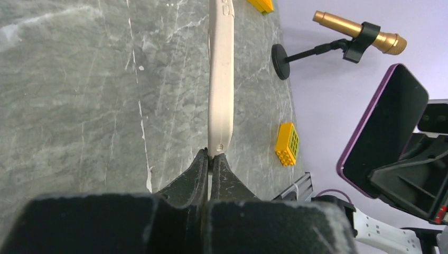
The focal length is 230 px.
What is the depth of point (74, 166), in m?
0.203
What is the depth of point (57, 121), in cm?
19.8
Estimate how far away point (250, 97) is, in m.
0.506
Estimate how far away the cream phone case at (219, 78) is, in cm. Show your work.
Real span ~ 1.3 cm
Endpoints: (210, 78), (234, 78)
Span in pixels = 234 - 210 = 24 px
Depth = focal length * real span / span in pixels = 230 * 1.3 / 24 = 12.5 cm
